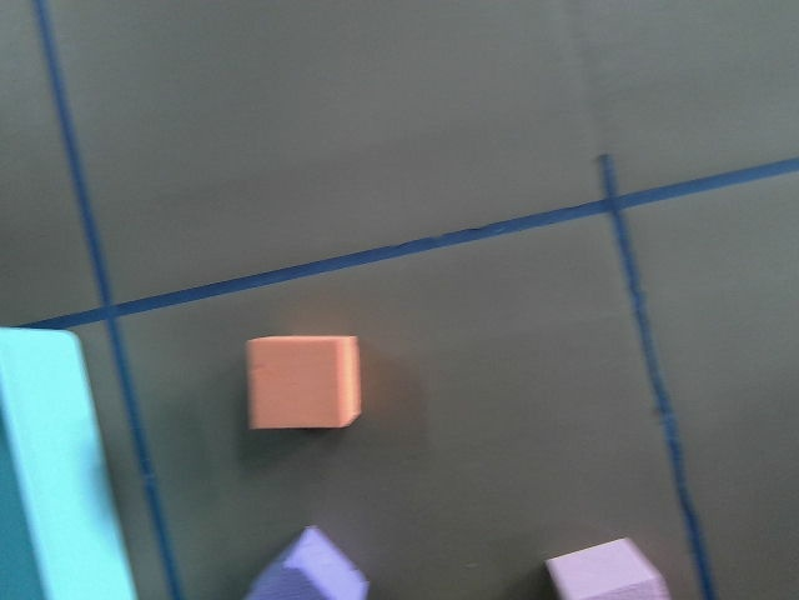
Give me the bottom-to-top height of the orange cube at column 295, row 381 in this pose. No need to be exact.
around 0.07 metres
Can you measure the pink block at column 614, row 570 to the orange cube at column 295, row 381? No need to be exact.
around 0.25 metres
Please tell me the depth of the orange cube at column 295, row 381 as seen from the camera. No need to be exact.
around 0.38 metres
